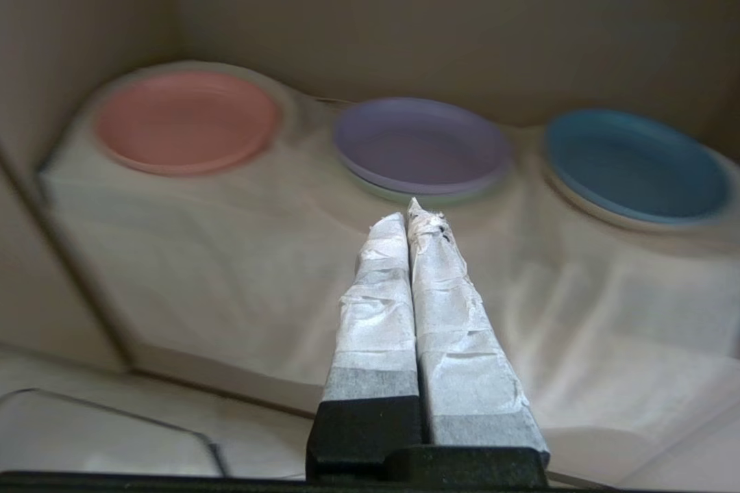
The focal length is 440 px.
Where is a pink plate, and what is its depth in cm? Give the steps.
Pixel: (186, 122)
Edge pixels: (94, 121), (282, 121)
Size in pixels = 282 − 94 = 188 px
Actual size ≈ 20.4 cm
Depth = focal length × actual size ÷ size in pixels = 440 × 20.4 ÷ 188 = 47.7 cm
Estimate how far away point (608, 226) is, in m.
0.431
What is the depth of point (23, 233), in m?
0.501
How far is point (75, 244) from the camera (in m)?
0.522
